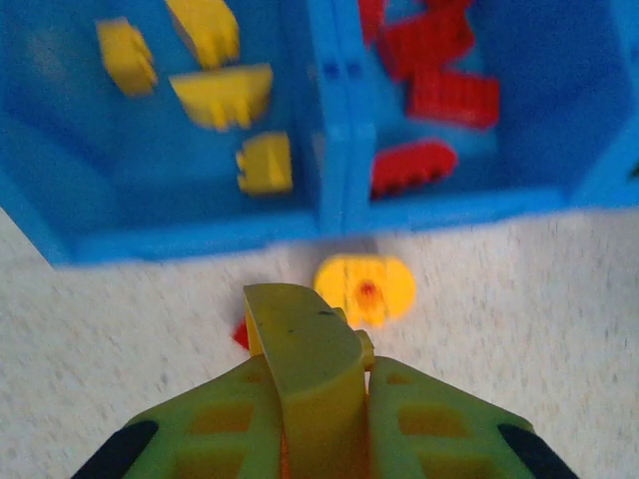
Q: Order the curved yellow lego located at (x=300, y=334) and the blue tray located at (x=200, y=239) by distance to the camera: which is closest? Use a full sentence.
A: Of the curved yellow lego located at (x=300, y=334) and the blue tray located at (x=200, y=239), the shallower in depth is the curved yellow lego.
Q: Is the surface at (x=380, y=370) set back farther from the camera than the surface at (x=468, y=188)? Yes or no?
A: No.
Q: how far is the curved yellow lego located at (x=300, y=334) from the blue tray located at (x=200, y=239) in real life
In mm, please. No need to be exact. Use a full sentence.
A: Taking depth into account, the blue tray located at (x=200, y=239) and the curved yellow lego located at (x=300, y=334) are 136 mm apart.
Q: The surface at (x=559, y=105) is how far from the camera in mm? No need to be exact. Use a full sentence.
A: The surface at (x=559, y=105) lies at roughly 229 mm from the camera.
Q: How far is the surface at (x=115, y=385) from where the picture was taken in mm? No need to be exact. Use a full sentence.
A: Measured from the camera, the surface at (x=115, y=385) is 243 mm away.
Q: How far off is the surface at (x=576, y=77) from whoever took this picture in mm? No need to be exact. Use a full sentence.
A: The camera is separated from the surface at (x=576, y=77) by 215 mm.
